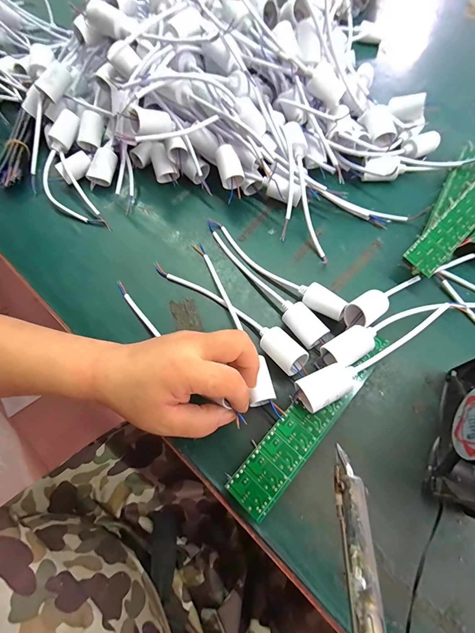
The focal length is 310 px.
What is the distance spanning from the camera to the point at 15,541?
8.67 inches

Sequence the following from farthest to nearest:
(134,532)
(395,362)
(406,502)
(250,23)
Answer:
1. (250,23)
2. (134,532)
3. (395,362)
4. (406,502)

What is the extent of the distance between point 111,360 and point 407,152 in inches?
17.80

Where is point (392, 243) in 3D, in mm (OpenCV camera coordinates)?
(190, -89, 379)

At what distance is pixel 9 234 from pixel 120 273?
0.18 metres

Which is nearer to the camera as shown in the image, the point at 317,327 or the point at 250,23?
the point at 317,327

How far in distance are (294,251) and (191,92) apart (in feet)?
0.74

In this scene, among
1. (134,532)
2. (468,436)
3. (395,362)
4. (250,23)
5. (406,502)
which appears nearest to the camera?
(468,436)

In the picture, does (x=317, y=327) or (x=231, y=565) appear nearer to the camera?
(x=317, y=327)

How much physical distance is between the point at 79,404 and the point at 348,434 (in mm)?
1153

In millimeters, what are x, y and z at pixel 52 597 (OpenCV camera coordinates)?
(-124, 188, 207)

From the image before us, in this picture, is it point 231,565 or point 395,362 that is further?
point 231,565

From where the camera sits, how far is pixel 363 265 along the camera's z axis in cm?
36.6

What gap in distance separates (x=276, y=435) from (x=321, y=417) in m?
0.04

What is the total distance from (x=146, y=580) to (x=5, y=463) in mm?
891

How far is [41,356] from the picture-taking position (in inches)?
9.90

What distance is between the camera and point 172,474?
0.40 metres

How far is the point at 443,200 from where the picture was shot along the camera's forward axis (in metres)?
0.38

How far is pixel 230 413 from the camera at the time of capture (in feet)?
0.82

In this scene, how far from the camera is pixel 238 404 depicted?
0.24 meters

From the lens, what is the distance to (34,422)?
1.11 m

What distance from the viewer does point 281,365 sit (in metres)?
0.29

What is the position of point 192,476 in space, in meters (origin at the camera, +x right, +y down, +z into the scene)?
(-0.058, 0.206, 0.398)
